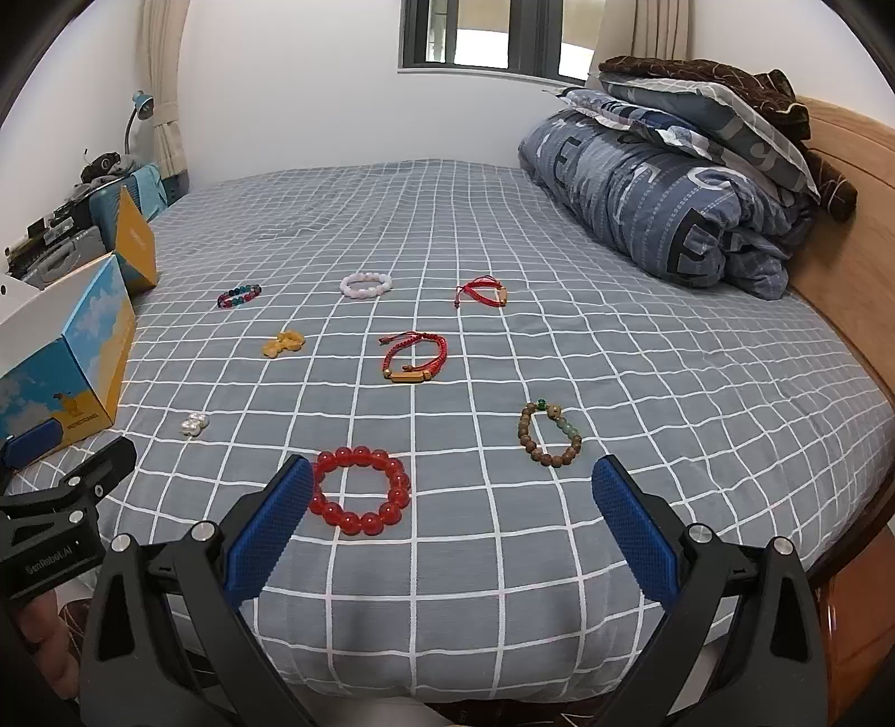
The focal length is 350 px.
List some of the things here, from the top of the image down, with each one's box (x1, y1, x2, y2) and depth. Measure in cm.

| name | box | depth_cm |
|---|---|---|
| folded blue quilt | [519, 109, 814, 299] | 42.7 |
| white pearl hair clip | [340, 272, 393, 299] | 44.9 |
| red string bracelet | [454, 275, 507, 308] | 45.9 |
| multicolored bead bracelet | [217, 284, 262, 308] | 43.3 |
| red string bracelet | [379, 331, 447, 383] | 30.5 |
| brown bead bracelet | [518, 399, 582, 468] | 27.8 |
| white pearl hair clip | [180, 412, 209, 437] | 23.4 |
| red bead bracelet | [308, 445, 411, 536] | 18.9 |

